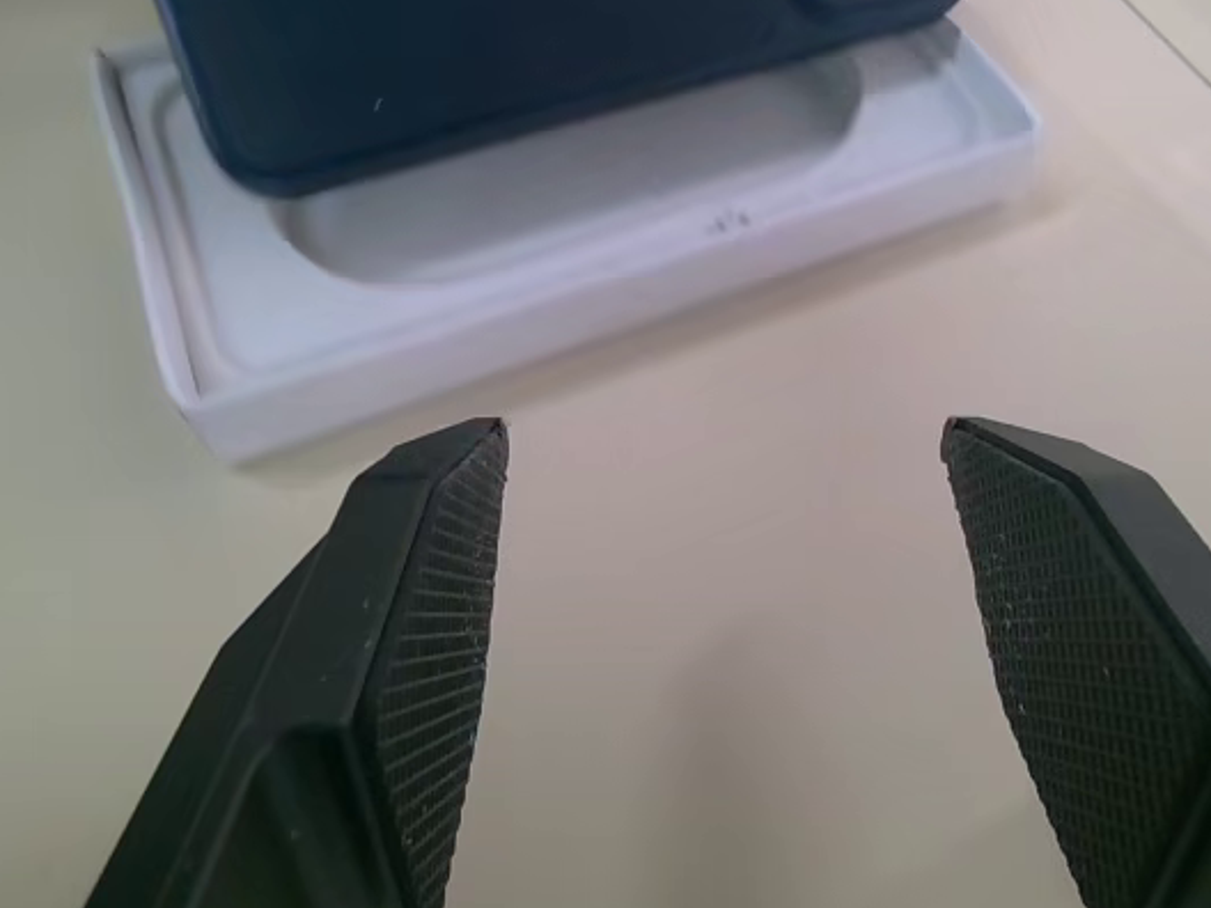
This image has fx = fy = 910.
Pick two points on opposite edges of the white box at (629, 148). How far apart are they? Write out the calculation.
Actual span ≈ 19.6 cm
Endpoints: (139, 264), (992, 64)
Apparent span = sqrt((992 - 139)^2 + (264 - 64)^2) = 876 px
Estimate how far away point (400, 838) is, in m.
0.06
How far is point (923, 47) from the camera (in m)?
0.23
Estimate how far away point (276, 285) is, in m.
0.18
